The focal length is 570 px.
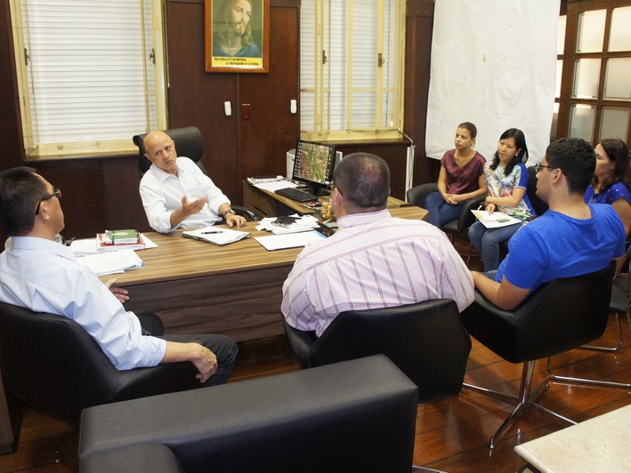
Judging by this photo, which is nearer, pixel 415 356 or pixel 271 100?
pixel 415 356

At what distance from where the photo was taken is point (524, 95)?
14.3 ft

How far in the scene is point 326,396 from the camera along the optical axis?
3.96 ft

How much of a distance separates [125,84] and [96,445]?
4273mm

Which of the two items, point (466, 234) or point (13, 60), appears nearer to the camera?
point (13, 60)

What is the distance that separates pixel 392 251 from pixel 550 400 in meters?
1.53

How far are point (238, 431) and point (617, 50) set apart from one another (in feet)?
11.9

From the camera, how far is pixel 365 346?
176cm

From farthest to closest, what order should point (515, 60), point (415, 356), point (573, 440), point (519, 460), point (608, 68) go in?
1. point (515, 60)
2. point (608, 68)
3. point (519, 460)
4. point (415, 356)
5. point (573, 440)

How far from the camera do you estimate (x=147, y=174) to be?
11.2 ft

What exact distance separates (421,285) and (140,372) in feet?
3.18

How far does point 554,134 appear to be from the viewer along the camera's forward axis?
168 inches

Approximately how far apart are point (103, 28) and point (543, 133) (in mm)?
3534

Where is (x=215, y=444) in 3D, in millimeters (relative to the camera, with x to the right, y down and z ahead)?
(-190, 397, 1091)

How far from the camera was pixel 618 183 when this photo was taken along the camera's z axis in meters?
3.29

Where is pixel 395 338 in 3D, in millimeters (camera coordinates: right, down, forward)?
(249, 317, 1774)

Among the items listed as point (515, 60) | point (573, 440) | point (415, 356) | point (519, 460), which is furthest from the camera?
point (515, 60)

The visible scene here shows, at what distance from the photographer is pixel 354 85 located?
5552 millimetres

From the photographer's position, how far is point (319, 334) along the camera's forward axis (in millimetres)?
1977

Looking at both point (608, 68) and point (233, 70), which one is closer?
point (608, 68)

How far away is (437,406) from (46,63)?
3894 mm

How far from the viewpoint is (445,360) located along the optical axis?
1927 mm

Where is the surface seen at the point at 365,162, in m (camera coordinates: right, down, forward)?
(0.17, -0.25, 1.95)
